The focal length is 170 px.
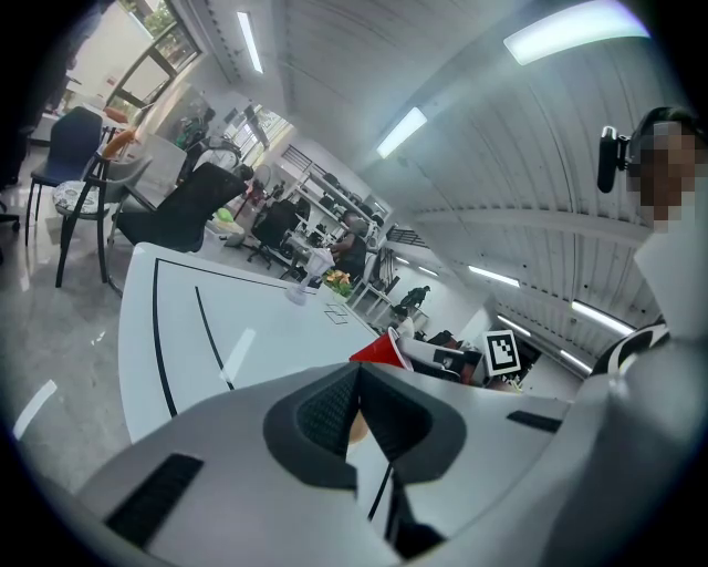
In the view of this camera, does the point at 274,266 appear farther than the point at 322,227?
No

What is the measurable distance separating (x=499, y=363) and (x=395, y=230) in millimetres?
4904

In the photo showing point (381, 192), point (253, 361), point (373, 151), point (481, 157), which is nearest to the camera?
point (253, 361)

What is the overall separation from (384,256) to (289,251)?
2.785 metres

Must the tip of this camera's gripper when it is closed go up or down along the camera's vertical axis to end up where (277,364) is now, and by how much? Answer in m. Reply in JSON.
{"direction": "down", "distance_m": 0.085}

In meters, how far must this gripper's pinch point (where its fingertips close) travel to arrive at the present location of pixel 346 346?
0.394

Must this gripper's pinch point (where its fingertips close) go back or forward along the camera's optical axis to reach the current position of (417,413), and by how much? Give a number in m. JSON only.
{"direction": "back", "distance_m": 0.052}

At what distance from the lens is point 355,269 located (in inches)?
80.55

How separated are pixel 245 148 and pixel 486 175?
5152mm

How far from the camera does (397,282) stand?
479.0 centimetres

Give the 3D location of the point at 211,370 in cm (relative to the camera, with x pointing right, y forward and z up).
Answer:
(-18.3, 15.8, -11.2)

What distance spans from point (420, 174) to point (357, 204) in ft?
4.753

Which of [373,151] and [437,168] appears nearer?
[437,168]

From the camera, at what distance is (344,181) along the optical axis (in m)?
3.849

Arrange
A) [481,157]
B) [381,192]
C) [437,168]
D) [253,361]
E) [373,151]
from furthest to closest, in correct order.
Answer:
[381,192] > [373,151] > [437,168] > [481,157] > [253,361]

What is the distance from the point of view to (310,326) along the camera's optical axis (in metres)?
0.438

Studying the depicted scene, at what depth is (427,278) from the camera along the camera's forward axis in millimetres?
4584

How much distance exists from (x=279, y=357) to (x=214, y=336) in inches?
4.51

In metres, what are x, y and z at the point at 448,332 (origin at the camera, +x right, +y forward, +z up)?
(2.439, 4.026, -1.346)

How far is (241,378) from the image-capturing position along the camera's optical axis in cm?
18.2

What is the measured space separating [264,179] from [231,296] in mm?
4086

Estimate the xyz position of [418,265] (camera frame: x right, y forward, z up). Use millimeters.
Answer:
(1829, 4754, 500)

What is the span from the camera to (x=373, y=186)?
381.8 cm

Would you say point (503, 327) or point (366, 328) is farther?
point (503, 327)

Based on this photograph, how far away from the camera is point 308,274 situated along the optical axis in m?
0.496

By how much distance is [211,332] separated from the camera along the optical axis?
0.664 feet

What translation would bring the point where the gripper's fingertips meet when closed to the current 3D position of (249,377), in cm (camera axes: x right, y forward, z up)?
(-15.8, 8.2, -7.9)
